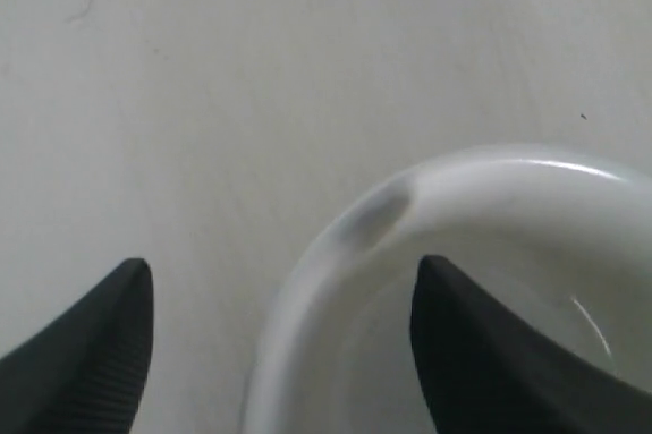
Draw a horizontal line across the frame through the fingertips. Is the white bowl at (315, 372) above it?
No.
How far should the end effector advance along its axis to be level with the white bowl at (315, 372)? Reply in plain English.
Around 0.025 metres to go.
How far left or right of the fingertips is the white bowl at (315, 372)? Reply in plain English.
From here, 0.009 metres to the right.
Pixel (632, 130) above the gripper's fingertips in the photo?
Yes.
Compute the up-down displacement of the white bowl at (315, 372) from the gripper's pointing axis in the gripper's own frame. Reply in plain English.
Approximately 0.043 metres down.
